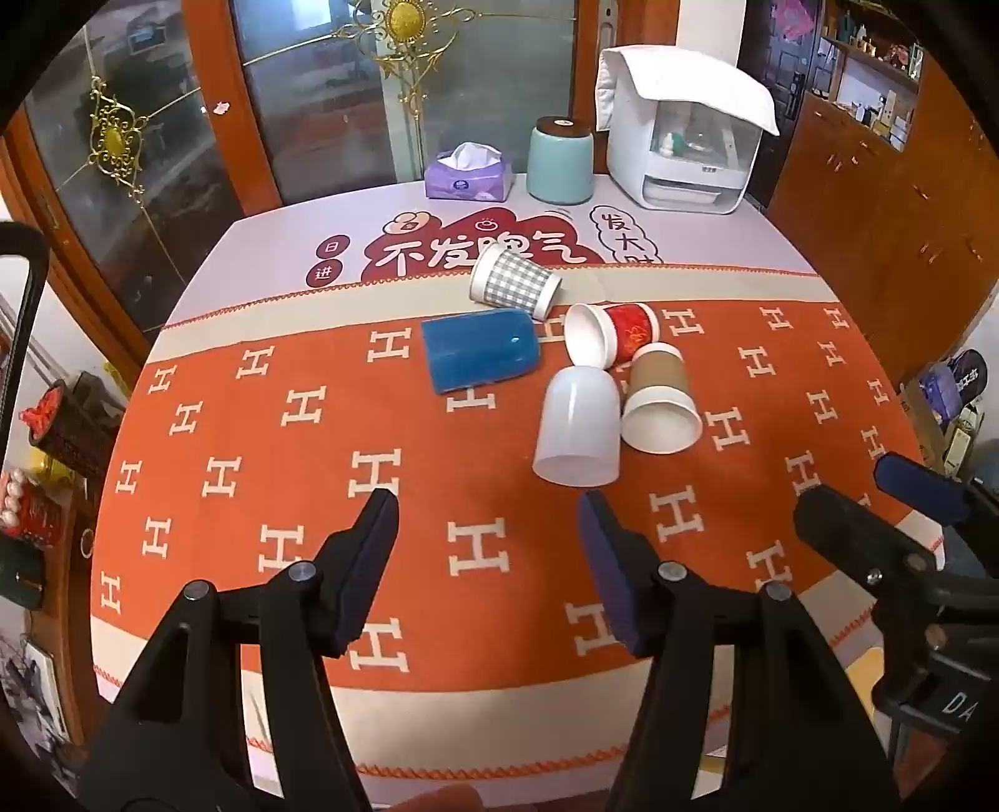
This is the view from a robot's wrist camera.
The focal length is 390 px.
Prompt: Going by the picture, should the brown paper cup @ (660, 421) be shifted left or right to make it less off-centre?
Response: Left.

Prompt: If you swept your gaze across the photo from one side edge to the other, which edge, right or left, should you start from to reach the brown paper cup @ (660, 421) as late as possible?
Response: Left.

